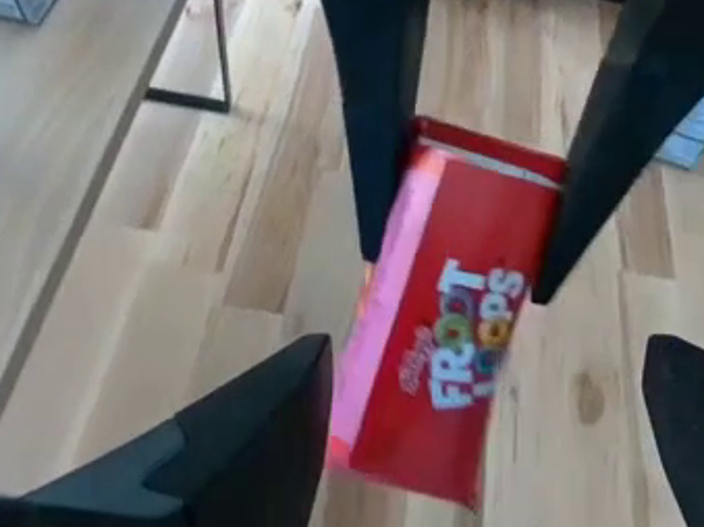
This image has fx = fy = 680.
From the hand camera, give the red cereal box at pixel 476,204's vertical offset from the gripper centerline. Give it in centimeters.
2 up
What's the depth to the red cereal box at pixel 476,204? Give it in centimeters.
13
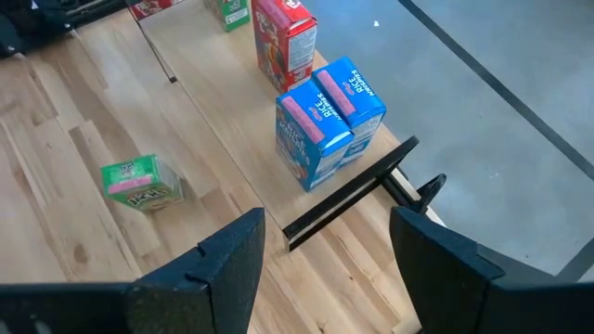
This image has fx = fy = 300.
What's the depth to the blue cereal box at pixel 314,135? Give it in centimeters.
26
